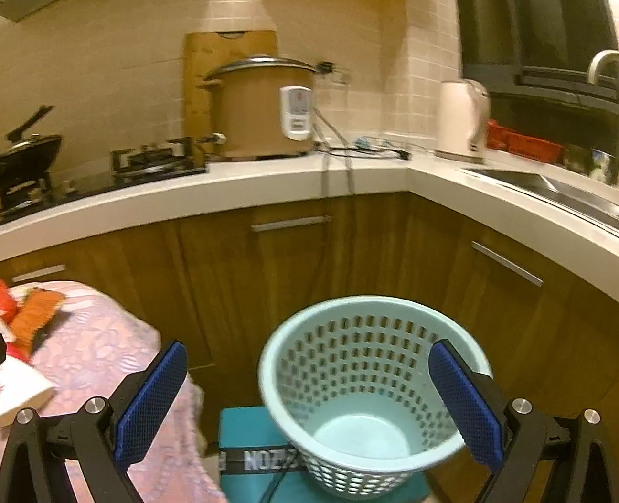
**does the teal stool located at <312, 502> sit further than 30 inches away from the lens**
No

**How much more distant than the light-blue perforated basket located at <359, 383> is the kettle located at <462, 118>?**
7.4 inches

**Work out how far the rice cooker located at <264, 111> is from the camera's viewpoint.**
22.2 inches

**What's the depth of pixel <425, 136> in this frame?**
38.4 inches

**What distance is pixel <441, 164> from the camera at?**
24.7 inches

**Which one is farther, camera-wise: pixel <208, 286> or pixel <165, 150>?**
Pixel <165, 150>

